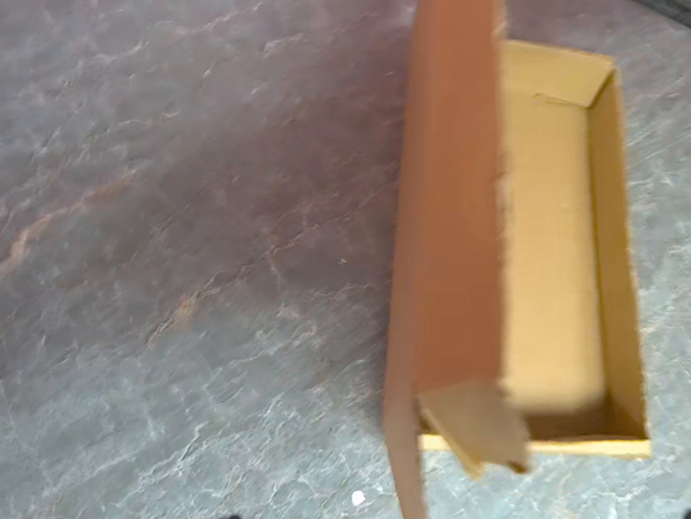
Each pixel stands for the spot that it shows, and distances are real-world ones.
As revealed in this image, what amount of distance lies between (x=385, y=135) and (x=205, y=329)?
188 millimetres

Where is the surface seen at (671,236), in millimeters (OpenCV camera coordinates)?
(270, -17, 418)

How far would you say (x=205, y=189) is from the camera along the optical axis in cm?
43.2

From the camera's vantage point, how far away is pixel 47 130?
44.6 centimetres

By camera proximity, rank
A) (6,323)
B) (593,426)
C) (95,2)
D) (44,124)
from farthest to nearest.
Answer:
(95,2) → (44,124) → (6,323) → (593,426)

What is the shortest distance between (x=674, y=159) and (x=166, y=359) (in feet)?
1.40

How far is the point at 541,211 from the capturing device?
42.3 cm

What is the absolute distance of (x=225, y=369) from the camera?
392 mm

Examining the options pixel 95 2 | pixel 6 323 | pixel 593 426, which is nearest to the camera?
pixel 593 426

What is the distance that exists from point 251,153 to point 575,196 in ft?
0.84

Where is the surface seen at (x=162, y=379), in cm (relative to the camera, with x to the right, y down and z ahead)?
(-11.0, 7.0, 39.1)

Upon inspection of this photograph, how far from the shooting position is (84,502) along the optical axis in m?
0.37

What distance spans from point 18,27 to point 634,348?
0.51m

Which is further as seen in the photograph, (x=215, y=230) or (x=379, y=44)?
(x=379, y=44)

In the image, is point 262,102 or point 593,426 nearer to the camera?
point 593,426

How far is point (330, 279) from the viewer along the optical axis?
41.0 centimetres

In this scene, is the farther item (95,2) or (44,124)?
(95,2)

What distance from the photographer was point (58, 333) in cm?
40.1

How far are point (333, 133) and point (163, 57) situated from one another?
5.63 inches

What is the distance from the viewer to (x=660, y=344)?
39.1cm

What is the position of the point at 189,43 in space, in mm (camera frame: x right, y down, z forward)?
(-118, -162, 471)

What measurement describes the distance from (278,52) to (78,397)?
0.27 metres

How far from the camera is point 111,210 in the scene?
42.7cm
